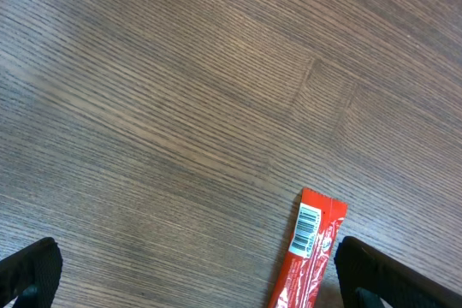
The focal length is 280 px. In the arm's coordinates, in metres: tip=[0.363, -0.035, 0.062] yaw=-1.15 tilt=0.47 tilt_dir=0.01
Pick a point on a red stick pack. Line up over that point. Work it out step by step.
Red stick pack: pixel (322, 212)
Going straight down, the gripper lands at: (174, 207)
Gap right in the picture ≈ 0.097 m
Gap up in the picture ≈ -0.006 m
Picture right, in the arm's axes = (cos(yaw), sin(yaw)) = (cos(-1.15), sin(-1.15)) = (0.408, -0.913)
Picture up, in the arm's axes = (-sin(yaw), cos(yaw)) = (0.913, 0.408)
Move = gap right · picture right + gap up · picture up = 0.097 · (0.408, -0.913) + (-0.006) · (0.913, 0.408) = (0.034, -0.091) m
New position = tip + move = (0.363, -0.035) + (0.034, -0.091) = (0.397, -0.126) m
Length of the move = √(0.034² + (-0.091)²) = 0.097 m
Lined up before moving (within 0.02 m)? 0.097 ≥ 0.02, so no
